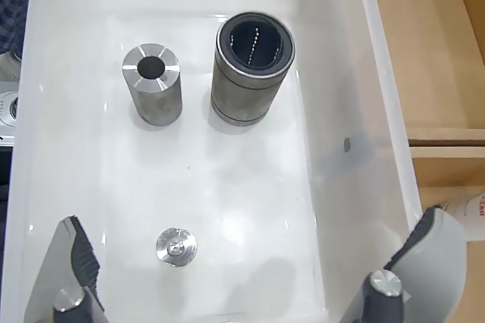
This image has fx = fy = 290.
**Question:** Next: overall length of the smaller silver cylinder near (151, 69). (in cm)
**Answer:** 5.9 centimetres

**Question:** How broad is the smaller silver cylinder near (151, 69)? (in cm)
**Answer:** 3.5 centimetres

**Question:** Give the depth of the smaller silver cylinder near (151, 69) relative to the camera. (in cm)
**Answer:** 20.0 centimetres

